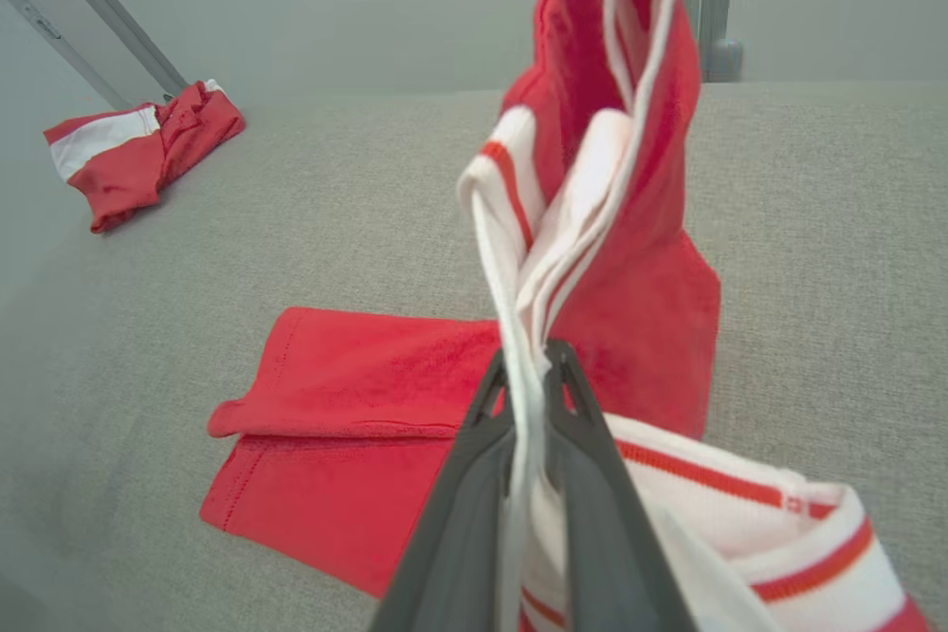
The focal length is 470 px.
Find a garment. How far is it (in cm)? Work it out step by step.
Location: (125, 152)
Edge pixels: (70, 184), (227, 98)
Span in pixels = √((227 − 70)² + (184 − 98)²) = 179 px
True span ≈ 18.9 cm
Distance from the camera = focal length × true span / span in pixels = 470 × 18.9 / 179 = 49.6 cm
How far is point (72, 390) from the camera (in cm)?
35.2
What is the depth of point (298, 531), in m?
0.245
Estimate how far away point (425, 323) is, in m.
0.279
